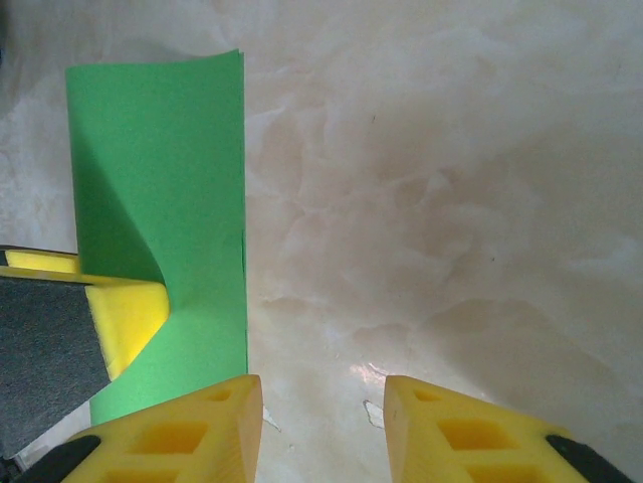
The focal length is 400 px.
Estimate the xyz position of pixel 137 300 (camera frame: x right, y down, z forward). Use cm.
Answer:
(-7.1, 2.1, 15.1)

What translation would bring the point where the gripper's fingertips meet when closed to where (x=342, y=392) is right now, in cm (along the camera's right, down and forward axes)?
(0.6, 1.2, 3.4)

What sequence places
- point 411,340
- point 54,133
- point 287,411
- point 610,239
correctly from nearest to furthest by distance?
point 610,239, point 411,340, point 287,411, point 54,133

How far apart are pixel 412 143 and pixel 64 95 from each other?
237 millimetres

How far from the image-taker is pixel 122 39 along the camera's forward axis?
191 mm

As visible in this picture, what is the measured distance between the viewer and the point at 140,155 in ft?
0.56

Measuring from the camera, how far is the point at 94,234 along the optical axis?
184 mm

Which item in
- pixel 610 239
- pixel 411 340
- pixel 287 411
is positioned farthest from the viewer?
pixel 287 411

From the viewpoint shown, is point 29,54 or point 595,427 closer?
point 595,427

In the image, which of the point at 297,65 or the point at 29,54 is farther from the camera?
the point at 29,54

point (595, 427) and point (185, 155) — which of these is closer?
point (595, 427)

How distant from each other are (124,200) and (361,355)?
0.421 ft

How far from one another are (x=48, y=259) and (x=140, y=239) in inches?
1.88

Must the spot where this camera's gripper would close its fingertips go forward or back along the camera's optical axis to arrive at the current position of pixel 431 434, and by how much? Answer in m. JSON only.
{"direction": "back", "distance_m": 0.029}

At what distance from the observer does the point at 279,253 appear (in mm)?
138

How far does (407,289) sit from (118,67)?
0.16 meters

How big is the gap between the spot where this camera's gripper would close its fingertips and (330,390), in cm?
3.9

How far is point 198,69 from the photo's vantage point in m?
0.15

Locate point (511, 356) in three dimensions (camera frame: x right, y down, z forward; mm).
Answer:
(45, 26, 93)

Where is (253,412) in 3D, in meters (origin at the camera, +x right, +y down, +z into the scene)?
(-0.015, 0.036, 0.085)

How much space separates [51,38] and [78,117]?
0.11 m

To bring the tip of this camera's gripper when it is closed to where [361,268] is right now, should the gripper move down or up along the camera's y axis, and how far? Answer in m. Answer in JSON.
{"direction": "up", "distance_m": 0.029}

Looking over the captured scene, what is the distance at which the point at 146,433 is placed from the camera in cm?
6.7

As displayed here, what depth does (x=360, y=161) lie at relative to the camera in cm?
11.4

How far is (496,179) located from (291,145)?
0.215 feet

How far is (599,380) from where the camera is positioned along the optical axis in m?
0.08

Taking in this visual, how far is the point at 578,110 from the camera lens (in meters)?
0.08
